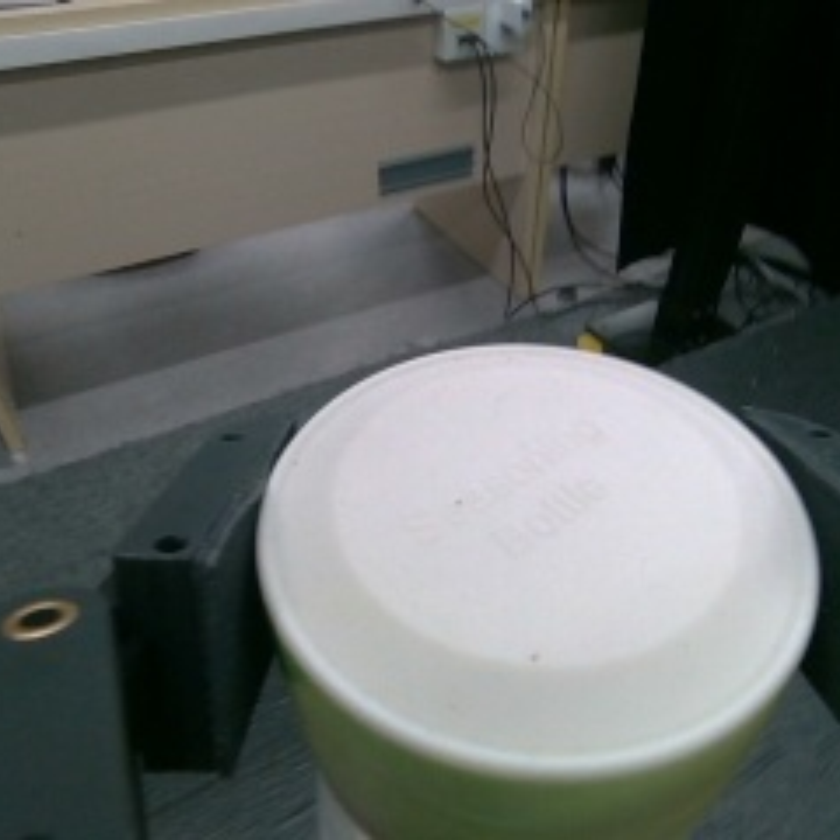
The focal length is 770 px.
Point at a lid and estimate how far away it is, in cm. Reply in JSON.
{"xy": [537, 565], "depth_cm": 7.3}
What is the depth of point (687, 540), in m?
0.076
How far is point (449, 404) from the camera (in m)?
0.089
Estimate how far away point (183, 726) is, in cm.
7.5
